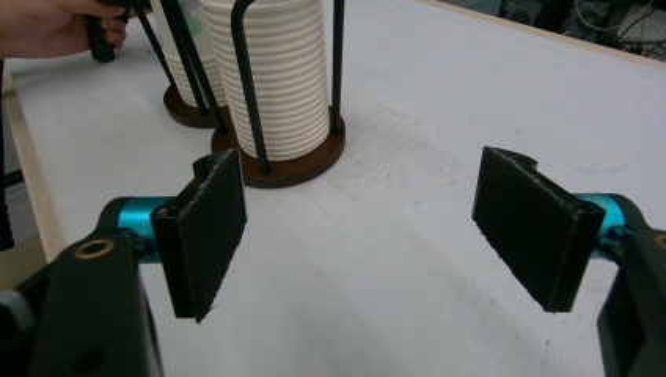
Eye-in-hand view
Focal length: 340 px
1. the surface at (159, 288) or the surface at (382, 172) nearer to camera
The surface at (159, 288)
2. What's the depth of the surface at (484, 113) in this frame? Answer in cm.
29.7 cm
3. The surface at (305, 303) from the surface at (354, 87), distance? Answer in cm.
22.8 cm
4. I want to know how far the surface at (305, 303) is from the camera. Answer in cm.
18.3 cm
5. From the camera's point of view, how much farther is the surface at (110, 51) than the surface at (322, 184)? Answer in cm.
15.4 cm
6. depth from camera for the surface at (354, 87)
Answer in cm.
33.9 cm
